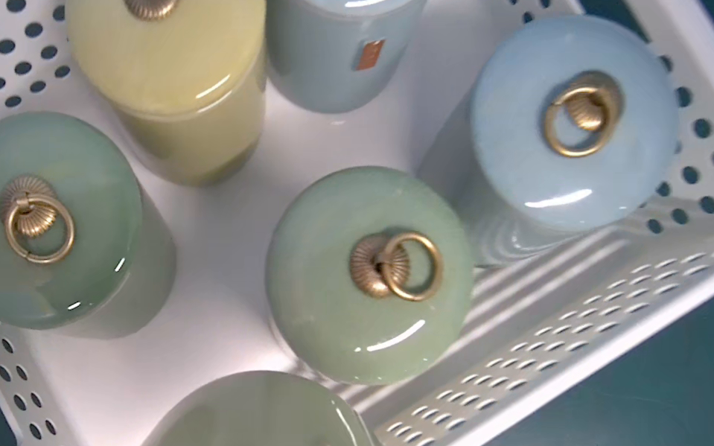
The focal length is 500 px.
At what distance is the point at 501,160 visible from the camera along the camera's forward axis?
206 mm

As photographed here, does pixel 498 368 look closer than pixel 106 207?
No

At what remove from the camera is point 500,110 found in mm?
209

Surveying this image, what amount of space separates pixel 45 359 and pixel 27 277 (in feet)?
0.34

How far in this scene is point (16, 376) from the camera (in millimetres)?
208

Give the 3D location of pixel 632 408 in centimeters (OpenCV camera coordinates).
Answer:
(14.5, 9.6, 28.6)

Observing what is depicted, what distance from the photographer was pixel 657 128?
0.706 feet

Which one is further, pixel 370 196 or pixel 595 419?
pixel 595 419

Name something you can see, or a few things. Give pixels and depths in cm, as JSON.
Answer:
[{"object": "yellow canister", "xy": [164, 13], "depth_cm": 18.6}]

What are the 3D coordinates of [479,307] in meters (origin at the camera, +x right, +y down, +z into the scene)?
(0.064, 0.046, 0.283)

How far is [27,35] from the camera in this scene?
0.22m

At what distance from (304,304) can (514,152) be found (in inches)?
3.71

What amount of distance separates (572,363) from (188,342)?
179 mm

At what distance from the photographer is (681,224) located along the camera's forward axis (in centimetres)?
27.9

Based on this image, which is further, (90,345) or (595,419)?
(595,419)

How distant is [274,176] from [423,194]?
10.8 centimetres

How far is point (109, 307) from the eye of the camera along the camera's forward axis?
178 mm

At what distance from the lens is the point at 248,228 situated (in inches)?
10.64
